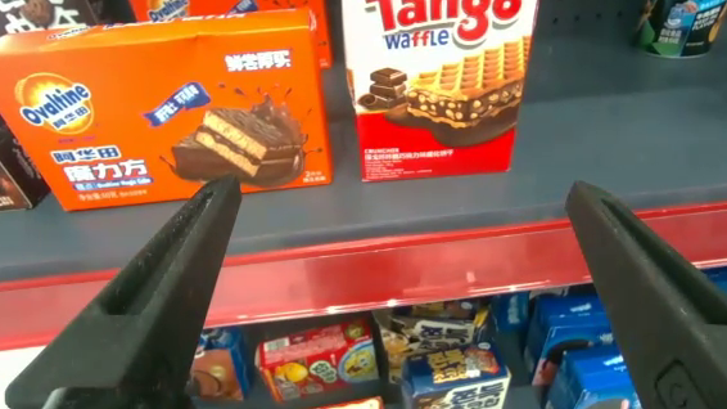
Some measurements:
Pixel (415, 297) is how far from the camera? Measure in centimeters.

25.1

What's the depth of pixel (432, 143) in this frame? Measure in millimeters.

262

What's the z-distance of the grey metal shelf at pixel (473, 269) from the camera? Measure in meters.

0.248

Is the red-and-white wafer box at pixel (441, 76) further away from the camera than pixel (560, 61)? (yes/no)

no

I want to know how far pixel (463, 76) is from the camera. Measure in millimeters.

237

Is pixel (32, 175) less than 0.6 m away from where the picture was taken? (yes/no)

yes

